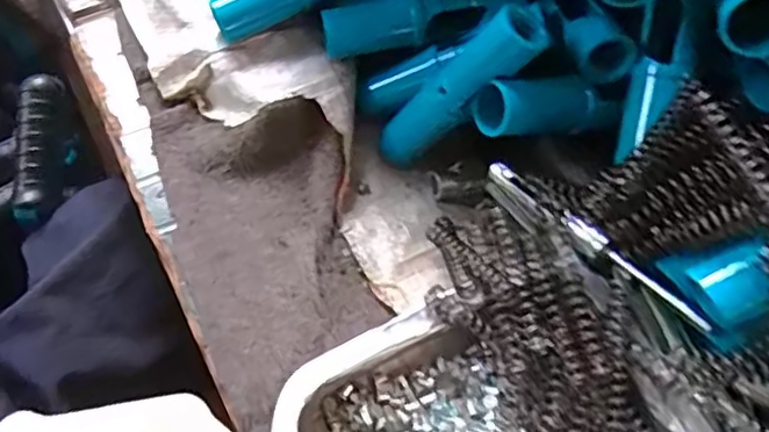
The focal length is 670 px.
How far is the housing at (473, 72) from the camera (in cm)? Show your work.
Endpoints: (380, 152), (541, 14)
Physical span ≈ 11.9 cm
Span in the image = √((541 − 380)² + (152 − 14)²) = 212 px
Depth = focal length × physical span ÷ span in the image = 670 × 11.9 ÷ 212 = 37.6 cm
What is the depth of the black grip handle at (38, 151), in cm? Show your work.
Endpoints: (41, 74), (35, 210)
Physical span ≈ 10.6 cm
Span in the image = √((41 − 35)² + (210 − 74)²) = 136 px
Depth = focal length × physical span ÷ span in the image = 670 × 10.6 ÷ 136 = 52.2 cm
